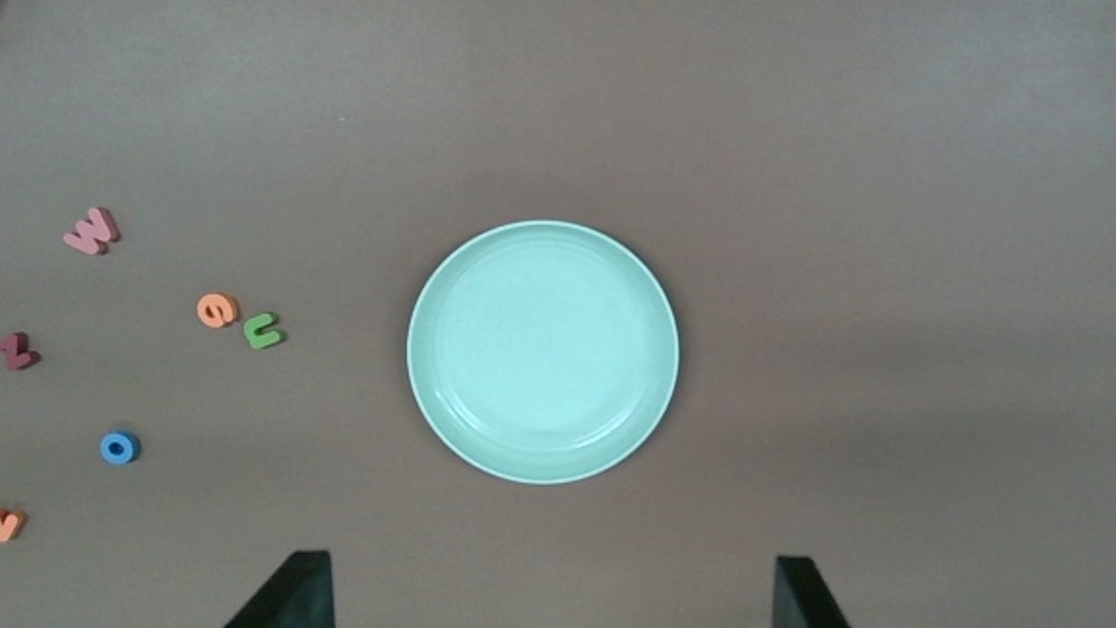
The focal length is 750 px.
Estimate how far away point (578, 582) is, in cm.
60.8
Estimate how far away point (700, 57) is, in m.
0.538
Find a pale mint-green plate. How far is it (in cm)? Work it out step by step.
Position in the image: (541, 340)
Edge pixels: (407, 352), (677, 352)
Size in pixels = 677 − 407 = 270 px
True size ≈ 19.8 cm
Distance = focal length × true size / size in pixels = 750 × 19.8 / 270 = 55.0 cm
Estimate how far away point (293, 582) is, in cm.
13.4
